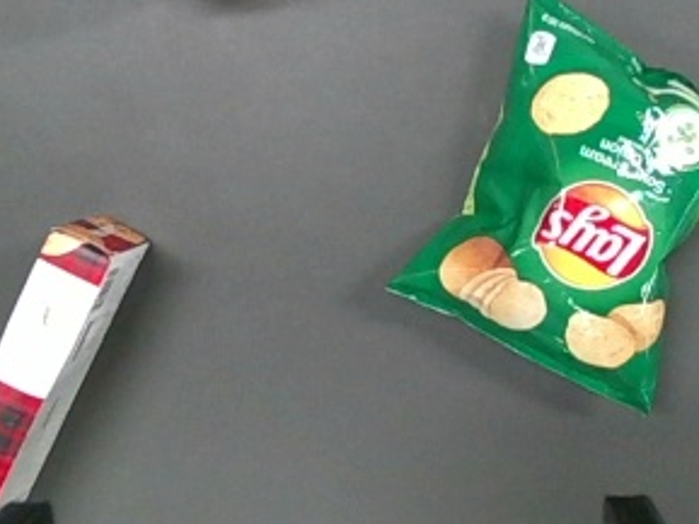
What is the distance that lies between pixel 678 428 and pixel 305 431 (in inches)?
9.44

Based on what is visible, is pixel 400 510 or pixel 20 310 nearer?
pixel 20 310

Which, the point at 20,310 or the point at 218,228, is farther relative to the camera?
the point at 218,228

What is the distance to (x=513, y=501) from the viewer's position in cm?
61.4

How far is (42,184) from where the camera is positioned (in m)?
0.614

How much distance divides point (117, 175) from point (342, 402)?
0.676ft

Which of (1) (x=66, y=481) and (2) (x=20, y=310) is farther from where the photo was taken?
(1) (x=66, y=481)

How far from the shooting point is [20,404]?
52.5 centimetres

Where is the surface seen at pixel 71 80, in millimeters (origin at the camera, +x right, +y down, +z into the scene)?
(-178, -117, 605)

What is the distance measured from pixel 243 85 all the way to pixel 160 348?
0.583ft

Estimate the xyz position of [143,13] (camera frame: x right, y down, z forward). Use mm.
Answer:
(-131, -160, 596)

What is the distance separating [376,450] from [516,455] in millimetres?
91

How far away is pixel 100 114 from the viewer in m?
0.606

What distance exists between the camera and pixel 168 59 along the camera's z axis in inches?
23.56

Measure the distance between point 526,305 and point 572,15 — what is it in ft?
0.563

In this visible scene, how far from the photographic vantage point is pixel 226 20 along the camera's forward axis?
59.0cm

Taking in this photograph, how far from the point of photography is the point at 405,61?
0.582m

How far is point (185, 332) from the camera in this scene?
2.014 ft

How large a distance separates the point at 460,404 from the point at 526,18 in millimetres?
247

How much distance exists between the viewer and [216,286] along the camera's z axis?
0.609 meters

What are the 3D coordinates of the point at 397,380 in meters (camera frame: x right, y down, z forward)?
(0.032, 0.075, 0.609)
